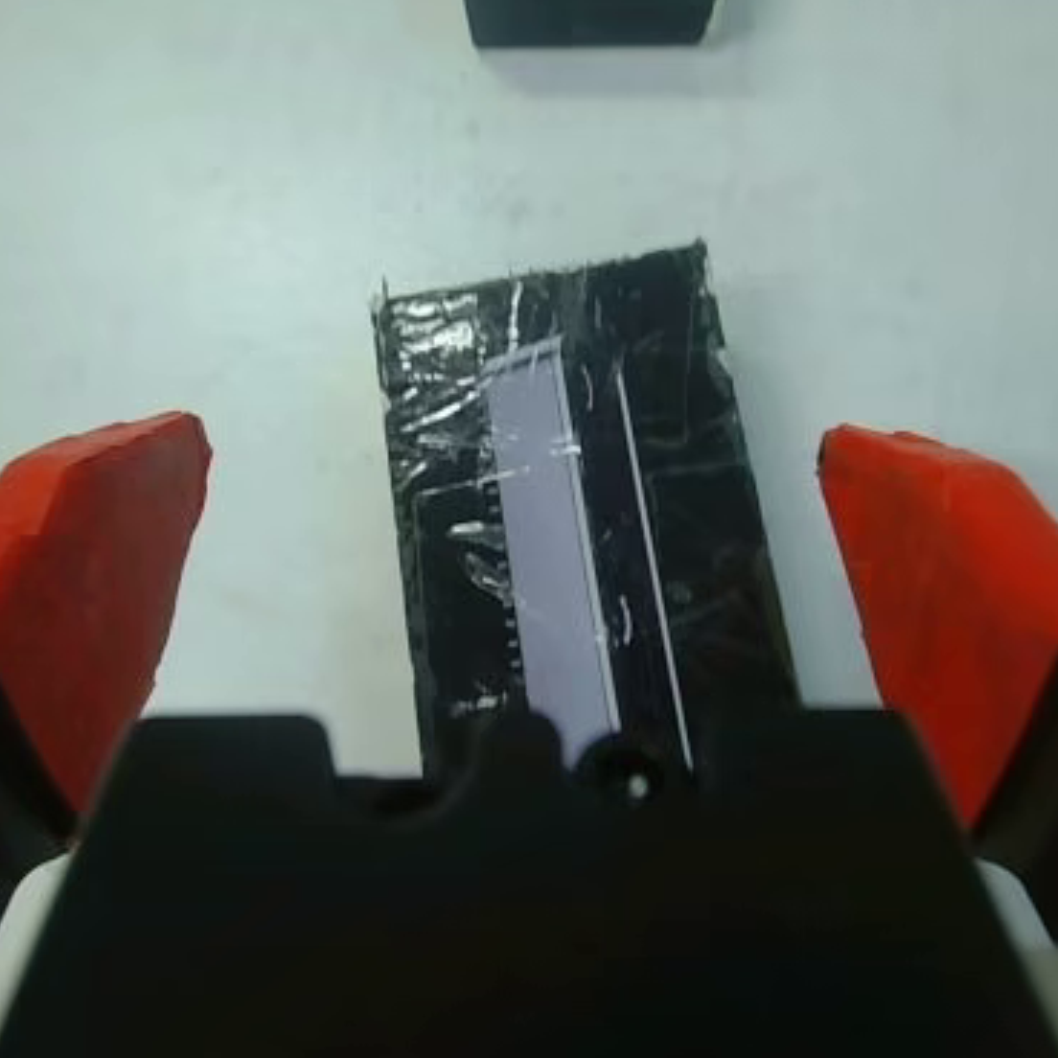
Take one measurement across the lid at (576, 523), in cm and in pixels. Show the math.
Actual span ≈ 5.6 cm
Edge pixels: (399, 553), (757, 494)
Apparent span = √((757 − 399)² + (553 − 494)²) = 363 px
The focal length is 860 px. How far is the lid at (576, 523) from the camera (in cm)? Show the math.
Distance = focal length × actual span ÷ apparent span = 860 × 5.6 ÷ 363 = 13.3 cm
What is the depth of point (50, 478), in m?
0.089
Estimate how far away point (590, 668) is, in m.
0.130
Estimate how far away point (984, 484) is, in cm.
9.2
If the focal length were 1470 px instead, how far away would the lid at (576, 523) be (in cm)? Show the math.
Distance = focal length × actual span ÷ apparent span = 1470 × 5.6 ÷ 363 = 22.7 cm
